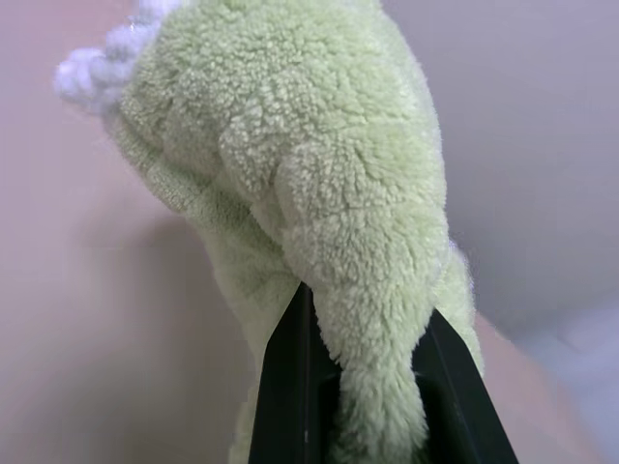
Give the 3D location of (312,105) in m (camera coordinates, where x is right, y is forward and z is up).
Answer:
(0.001, 0.064, 0.021)

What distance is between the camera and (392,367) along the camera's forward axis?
2.29 inches

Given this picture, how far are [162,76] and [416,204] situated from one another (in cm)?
5.4

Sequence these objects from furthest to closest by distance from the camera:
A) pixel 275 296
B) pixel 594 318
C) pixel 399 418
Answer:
pixel 594 318, pixel 275 296, pixel 399 418

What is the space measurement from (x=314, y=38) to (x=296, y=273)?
0.135 ft

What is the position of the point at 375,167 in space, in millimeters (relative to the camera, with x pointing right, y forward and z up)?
(11, 61, 11)

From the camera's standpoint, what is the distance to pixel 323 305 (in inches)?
2.48

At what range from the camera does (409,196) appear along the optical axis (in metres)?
0.062

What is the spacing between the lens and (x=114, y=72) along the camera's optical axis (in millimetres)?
81

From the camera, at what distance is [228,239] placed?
0.104 m

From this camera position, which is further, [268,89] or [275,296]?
[275,296]

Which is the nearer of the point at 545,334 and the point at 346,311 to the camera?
the point at 346,311

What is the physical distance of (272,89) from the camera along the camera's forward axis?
6.6 cm

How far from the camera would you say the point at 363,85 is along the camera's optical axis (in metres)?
0.064

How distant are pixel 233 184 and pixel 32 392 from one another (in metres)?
0.140

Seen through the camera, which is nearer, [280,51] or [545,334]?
[280,51]

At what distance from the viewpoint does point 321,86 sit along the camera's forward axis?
6.4 cm

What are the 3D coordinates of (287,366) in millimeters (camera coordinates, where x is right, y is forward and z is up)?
(-3, 61, -21)

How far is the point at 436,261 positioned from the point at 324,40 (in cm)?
4.2

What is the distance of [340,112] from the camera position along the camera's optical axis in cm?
6.3

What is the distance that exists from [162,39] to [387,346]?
6.9cm

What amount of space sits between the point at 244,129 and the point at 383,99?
2.5 centimetres

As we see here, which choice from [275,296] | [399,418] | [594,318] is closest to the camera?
[399,418]
